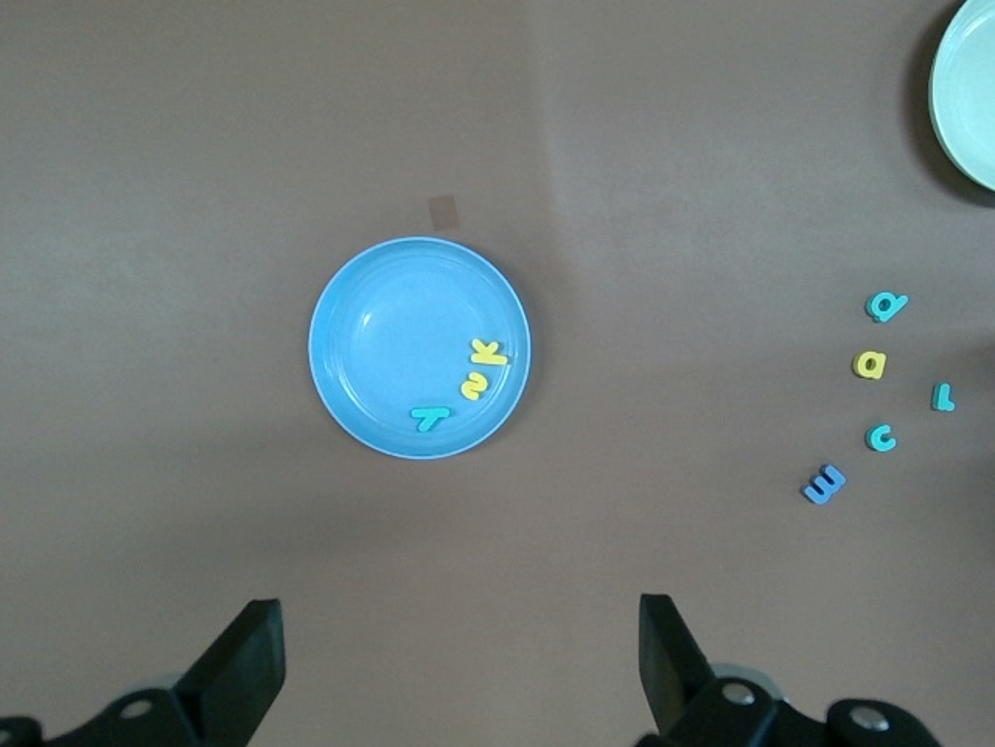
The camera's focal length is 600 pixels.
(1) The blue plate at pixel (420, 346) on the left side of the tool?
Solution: Yes.
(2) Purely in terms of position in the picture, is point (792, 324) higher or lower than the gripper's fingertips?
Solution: Higher.
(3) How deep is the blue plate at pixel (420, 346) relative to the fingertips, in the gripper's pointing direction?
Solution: 0.398 metres.
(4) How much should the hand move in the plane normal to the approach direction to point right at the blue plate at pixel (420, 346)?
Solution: 0.066 metres to the left / 0.059 metres up.
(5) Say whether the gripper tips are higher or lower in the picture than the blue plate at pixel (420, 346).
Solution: Lower.
